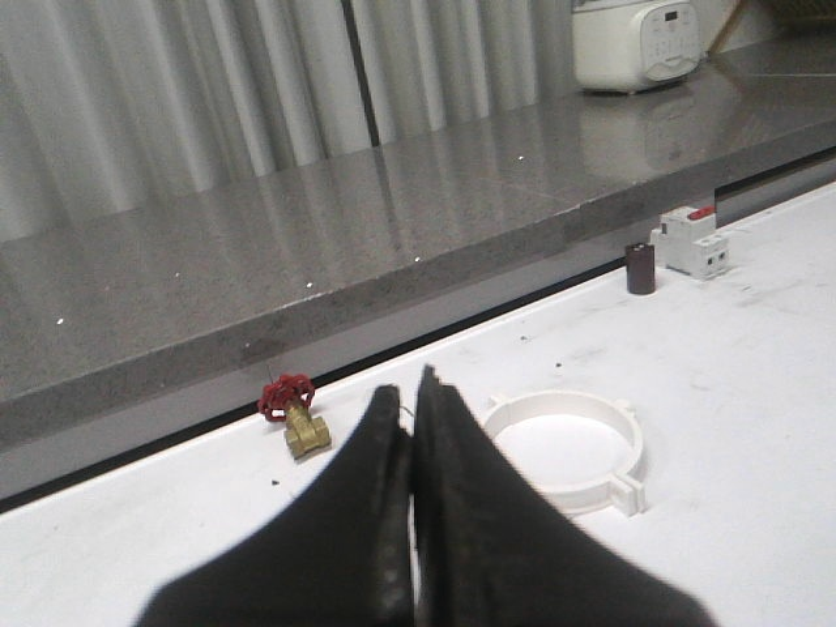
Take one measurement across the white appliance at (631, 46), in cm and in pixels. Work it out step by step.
Actual size ~ 23.7 cm
Edge pixels: (574, 46), (700, 46)
Apparent size = 700 - 574 = 126 px
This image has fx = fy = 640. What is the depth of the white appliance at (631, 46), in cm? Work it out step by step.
Depth = focal length * actual size / apparent size = 640 * 23.7 / 126 = 120.4 cm
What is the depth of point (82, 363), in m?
0.552
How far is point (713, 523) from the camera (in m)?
0.404
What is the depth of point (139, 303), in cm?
66.7
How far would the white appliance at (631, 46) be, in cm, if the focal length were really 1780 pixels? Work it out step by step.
Depth = focal length * actual size / apparent size = 1780 * 23.7 / 126 = 334.8 cm
